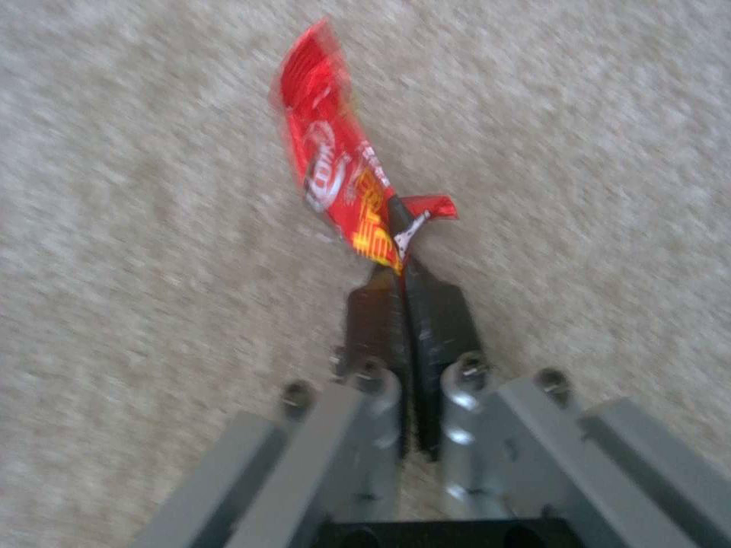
Does the photo show a small red wrapper? Answer yes or no. yes
